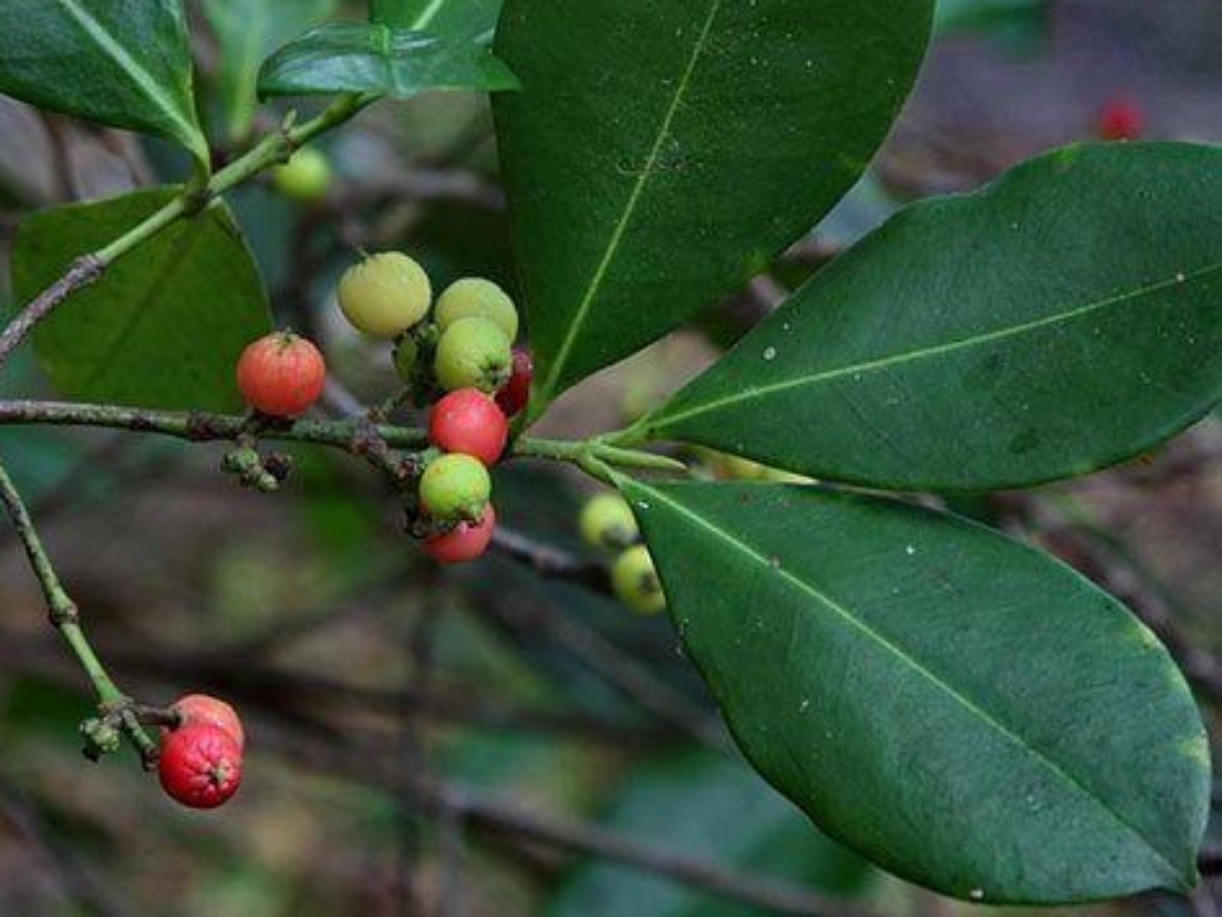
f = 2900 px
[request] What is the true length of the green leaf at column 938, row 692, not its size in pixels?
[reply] Roughly 6.4 centimeters.
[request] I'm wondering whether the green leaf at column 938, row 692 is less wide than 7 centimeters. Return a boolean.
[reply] True
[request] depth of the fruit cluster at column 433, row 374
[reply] Roughly 29.6 centimeters.
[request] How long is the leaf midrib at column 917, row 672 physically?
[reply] Roughly 6.3 centimeters.
